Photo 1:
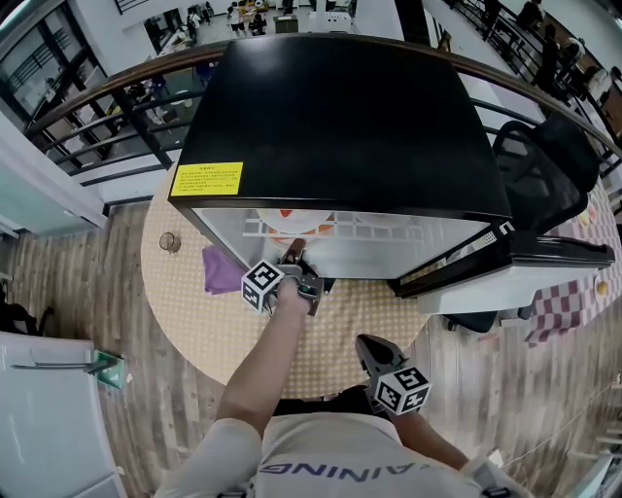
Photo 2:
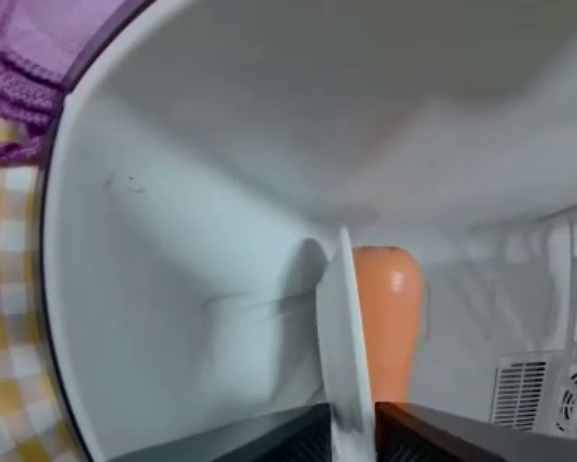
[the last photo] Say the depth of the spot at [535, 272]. 12.0cm.
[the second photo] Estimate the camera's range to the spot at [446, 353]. 14.6cm.
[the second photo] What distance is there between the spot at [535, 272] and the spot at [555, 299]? 3.1cm.
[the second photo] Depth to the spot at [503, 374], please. 11.8cm.
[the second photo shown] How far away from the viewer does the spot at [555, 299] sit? 10.7cm.
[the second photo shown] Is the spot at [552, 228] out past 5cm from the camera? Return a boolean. True
